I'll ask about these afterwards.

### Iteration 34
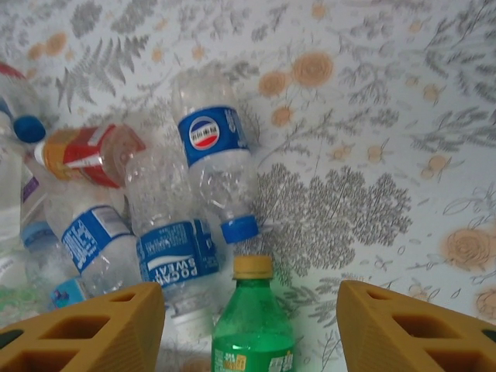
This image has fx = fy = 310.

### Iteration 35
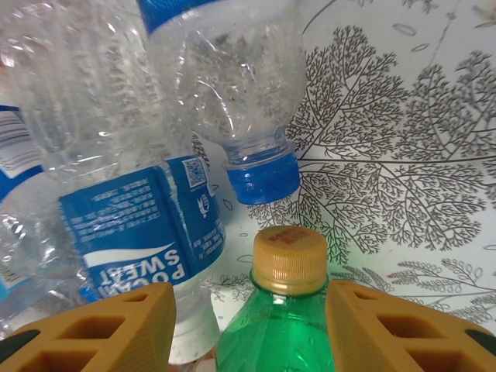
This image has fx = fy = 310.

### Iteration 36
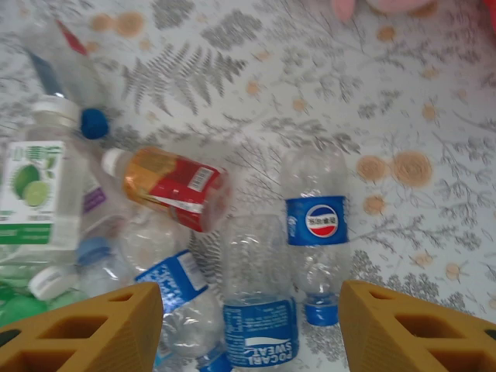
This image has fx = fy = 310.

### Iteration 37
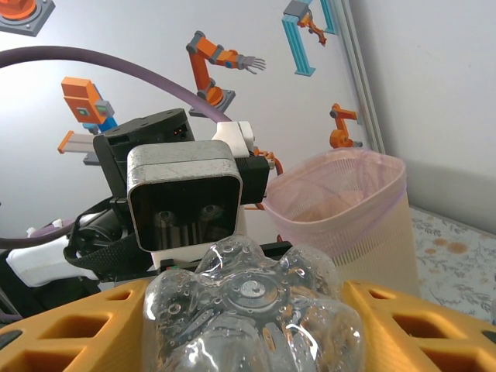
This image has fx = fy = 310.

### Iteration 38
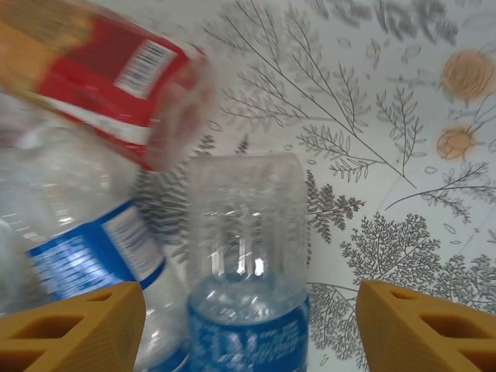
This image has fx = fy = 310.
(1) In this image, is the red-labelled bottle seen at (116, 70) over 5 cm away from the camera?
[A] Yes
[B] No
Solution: [A] Yes
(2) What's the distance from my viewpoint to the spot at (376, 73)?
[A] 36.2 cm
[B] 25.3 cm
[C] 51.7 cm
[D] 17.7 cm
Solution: [D] 17.7 cm
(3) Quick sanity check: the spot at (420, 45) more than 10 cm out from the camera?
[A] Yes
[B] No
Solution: [A] Yes
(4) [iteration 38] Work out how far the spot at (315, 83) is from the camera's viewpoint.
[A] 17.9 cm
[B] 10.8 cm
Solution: [A] 17.9 cm
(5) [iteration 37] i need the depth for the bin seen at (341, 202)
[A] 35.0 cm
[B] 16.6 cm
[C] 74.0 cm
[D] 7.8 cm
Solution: [C] 74.0 cm
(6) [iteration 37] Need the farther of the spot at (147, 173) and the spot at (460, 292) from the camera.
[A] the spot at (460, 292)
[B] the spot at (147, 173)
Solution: [A] the spot at (460, 292)
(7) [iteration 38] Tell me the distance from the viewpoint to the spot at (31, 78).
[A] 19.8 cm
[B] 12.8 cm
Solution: [B] 12.8 cm
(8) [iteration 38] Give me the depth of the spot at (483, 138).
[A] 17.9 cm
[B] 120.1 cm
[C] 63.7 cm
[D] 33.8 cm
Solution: [A] 17.9 cm
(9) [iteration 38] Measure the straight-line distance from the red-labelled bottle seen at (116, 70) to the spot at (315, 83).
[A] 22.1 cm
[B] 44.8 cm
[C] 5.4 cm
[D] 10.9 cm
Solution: [D] 10.9 cm
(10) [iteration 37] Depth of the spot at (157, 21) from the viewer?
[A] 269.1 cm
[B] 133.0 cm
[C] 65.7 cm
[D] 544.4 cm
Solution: [C] 65.7 cm
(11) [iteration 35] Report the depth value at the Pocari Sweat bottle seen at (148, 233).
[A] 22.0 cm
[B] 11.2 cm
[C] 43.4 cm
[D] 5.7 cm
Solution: [B] 11.2 cm
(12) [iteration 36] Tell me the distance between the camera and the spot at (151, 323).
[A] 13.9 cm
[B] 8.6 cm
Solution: [B] 8.6 cm
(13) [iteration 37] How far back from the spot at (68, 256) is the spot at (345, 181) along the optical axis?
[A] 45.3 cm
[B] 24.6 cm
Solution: [A] 45.3 cm
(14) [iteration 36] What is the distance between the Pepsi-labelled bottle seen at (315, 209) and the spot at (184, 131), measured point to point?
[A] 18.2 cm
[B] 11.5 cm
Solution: [A] 18.2 cm
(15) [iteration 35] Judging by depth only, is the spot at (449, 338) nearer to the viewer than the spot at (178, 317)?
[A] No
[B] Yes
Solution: [B] Yes
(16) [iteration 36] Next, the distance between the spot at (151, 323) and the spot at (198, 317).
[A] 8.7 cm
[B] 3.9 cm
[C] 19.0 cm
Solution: [C] 19.0 cm
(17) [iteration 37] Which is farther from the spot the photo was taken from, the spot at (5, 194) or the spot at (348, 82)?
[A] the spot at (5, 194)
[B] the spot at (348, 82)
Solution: [B] the spot at (348, 82)
